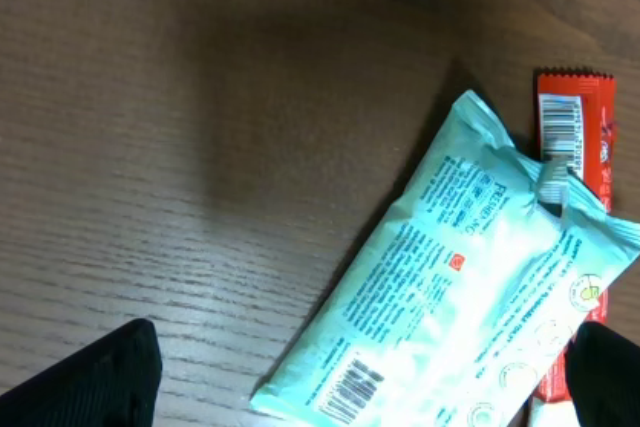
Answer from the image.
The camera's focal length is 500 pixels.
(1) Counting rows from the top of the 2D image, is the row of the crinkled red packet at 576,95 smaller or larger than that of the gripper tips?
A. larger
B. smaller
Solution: B
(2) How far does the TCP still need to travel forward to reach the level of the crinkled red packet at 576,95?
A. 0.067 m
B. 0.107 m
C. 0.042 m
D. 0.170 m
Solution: B
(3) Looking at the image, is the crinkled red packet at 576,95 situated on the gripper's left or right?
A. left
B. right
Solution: B
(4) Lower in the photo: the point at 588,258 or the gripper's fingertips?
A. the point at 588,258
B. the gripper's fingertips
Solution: B
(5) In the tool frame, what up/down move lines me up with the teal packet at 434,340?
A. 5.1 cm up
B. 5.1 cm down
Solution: B
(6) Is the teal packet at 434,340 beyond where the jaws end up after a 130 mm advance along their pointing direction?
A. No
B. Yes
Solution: A
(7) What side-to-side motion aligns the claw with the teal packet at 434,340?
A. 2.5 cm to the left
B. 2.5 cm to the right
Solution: B
